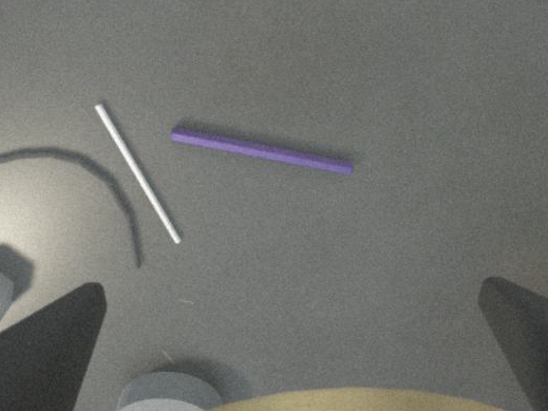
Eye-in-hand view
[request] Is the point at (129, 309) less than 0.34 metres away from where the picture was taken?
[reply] yes
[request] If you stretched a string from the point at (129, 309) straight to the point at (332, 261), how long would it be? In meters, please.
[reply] 0.121
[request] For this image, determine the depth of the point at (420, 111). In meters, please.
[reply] 0.192
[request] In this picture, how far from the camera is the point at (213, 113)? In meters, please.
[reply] 0.190
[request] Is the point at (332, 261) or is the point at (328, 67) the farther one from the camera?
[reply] point at (332, 261)
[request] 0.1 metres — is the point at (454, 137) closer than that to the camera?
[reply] no
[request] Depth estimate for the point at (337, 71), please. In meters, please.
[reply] 0.181
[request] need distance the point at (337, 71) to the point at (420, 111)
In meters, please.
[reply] 0.042
